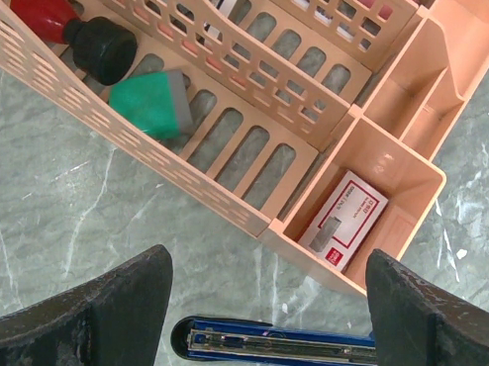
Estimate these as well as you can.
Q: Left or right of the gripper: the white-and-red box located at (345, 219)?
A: Right
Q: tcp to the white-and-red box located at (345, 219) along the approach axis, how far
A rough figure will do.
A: ~0.10 m
